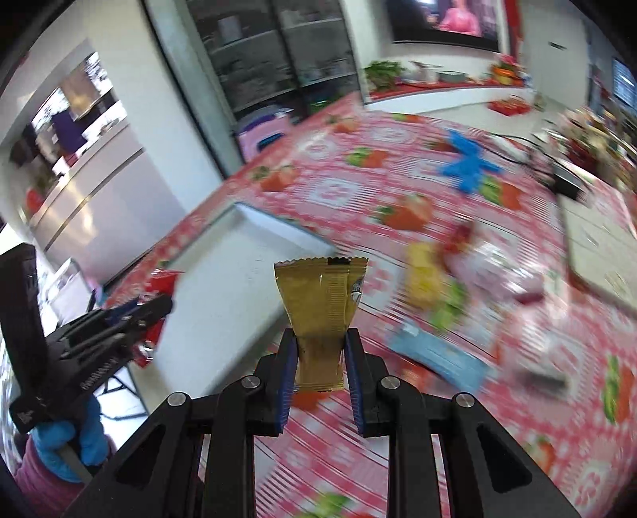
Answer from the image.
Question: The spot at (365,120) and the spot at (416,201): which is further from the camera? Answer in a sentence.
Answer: Between the spot at (365,120) and the spot at (416,201), the object deeper in the scene is the spot at (365,120).

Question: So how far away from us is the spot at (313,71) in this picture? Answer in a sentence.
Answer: Measured from the camera, the spot at (313,71) is 46.7 inches away.

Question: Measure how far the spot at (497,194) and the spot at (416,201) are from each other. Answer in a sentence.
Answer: distance from the spot at (497,194) to the spot at (416,201) is roughly 5.6 inches

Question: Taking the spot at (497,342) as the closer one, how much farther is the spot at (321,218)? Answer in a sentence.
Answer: The depth gap between the spot at (497,342) and the farther spot at (321,218) is 6.0 inches.

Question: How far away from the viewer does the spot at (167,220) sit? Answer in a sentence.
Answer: From the viewpoint of this photo, the spot at (167,220) is 48.9 inches away.

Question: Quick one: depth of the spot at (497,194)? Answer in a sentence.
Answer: In this image, the depth of the spot at (497,194) is roughly 11.6 inches.

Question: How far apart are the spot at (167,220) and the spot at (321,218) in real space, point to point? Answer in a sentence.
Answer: The spot at (167,220) and the spot at (321,218) are 51.7 inches apart.

